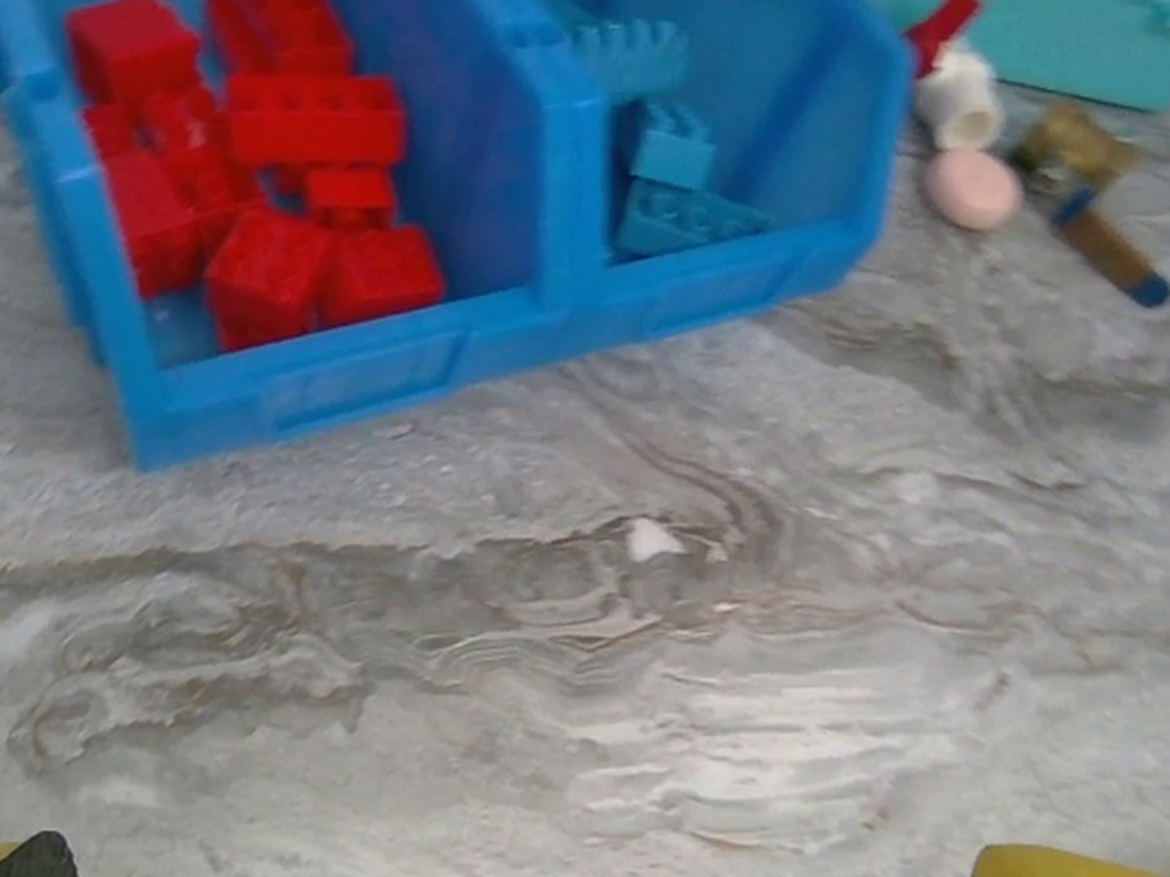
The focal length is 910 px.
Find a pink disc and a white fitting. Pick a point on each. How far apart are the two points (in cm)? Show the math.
Pink disc: at (975, 190), depth ≈ 46.9 cm
White fitting: at (958, 105), depth ≈ 47.7 cm
Difference across the image ≈ 4.9 cm
Depth difference = 47.7 - 46.9 = 0.8 cm
Distance = √(difference across the image² + depth difference²) = √(4.9² + 0.8²) = 5.0 cm
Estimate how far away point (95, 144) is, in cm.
34.3
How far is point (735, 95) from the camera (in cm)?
40.0
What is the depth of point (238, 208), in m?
0.331
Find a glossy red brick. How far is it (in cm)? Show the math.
Pixel: (132, 47)
Edges: (75, 64), (197, 38)
Size in the image = √((197 - 75)² + (64 - 38)²) = 125 px
Physical size ≈ 5.0 cm
Distance = focal length × physical size / size in the image = 910 × 5.0 / 125 = 36.4 cm
